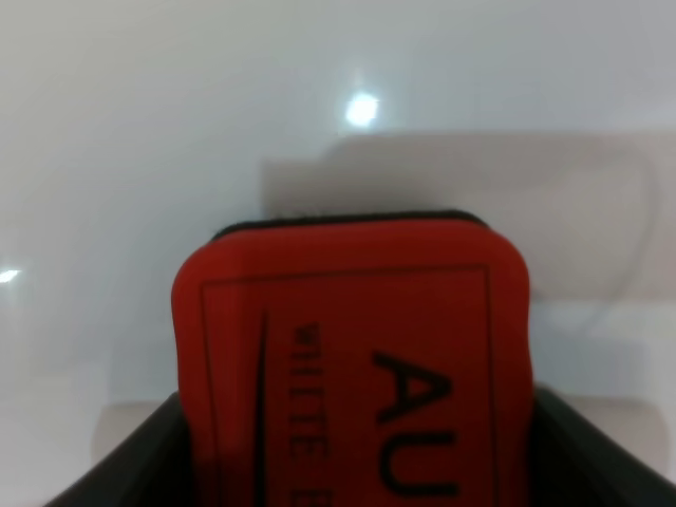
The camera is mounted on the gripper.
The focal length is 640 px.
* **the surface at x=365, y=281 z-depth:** 91 mm
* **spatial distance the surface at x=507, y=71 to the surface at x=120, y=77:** 63 mm
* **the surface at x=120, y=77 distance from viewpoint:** 106 mm
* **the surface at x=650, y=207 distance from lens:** 110 mm
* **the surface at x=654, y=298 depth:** 113 mm
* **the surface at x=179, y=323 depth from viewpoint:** 93 mm
